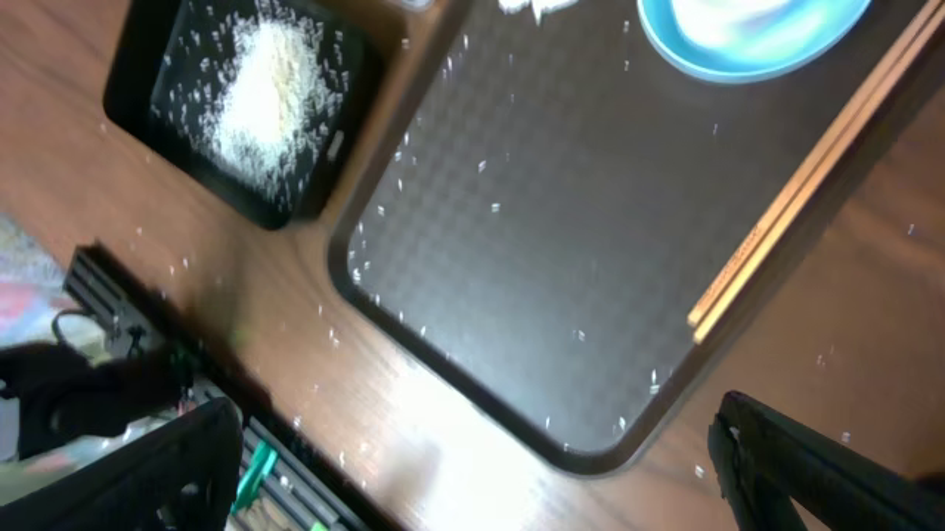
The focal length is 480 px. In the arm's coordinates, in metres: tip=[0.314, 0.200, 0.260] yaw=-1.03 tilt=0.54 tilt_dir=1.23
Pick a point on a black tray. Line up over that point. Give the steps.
Black tray: pixel (539, 257)
Spot straight below the gripper: (602, 305)
Gap right in the picture ≈ -0.047 m
Gap up in the picture ≈ 0.035 m
Picture right, in the arm's axes = (cos(yaw), sin(yaw)) = (cos(-1.03), sin(-1.03)) = (0.515, -0.857)
Picture up, in the arm's axes = (-sin(yaw), cos(yaw)) = (0.857, 0.515)
Move = gap right × picture right + gap up × picture up = -0.047 × (0.515, -0.857) + 0.035 × (0.857, 0.515) = (0.006, 0.058) m
New position = tip + move = (0.314, 0.200) + (0.006, 0.058) = (0.320, 0.258) m
Length of the move = √(0.006² + 0.058²) = 0.058 m
Lined up before moving (within 0.02 m)? 0.058 ≥ 0.02, so no
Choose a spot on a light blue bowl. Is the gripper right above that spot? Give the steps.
Light blue bowl: pixel (812, 24)
Spot straight below the gripper: (602, 305)
Gap right in the picture ≈ 0.117 m
Gap up in the picture ≈ 0.168 m
Picture right, in the arm's axes = (cos(yaw), sin(yaw)) = (cos(-1.03), sin(-1.03)) = (0.515, -0.857)
Picture up, in the arm's axes = (-sin(yaw), cos(yaw)) = (0.857, 0.515)
Move = gap right × picture right + gap up × picture up = 0.117 × (0.515, -0.857) + 0.168 × (0.857, 0.515) = (0.204, -0.014) m
New position = tip + move = (0.314, 0.200) + (0.204, -0.014) = (0.518, 0.186) m
Length of the move = √(0.204² + (-0.014)²) = 0.204 m
Lined up (within 0.02 m)? 0.204 ≥ 0.02, so no
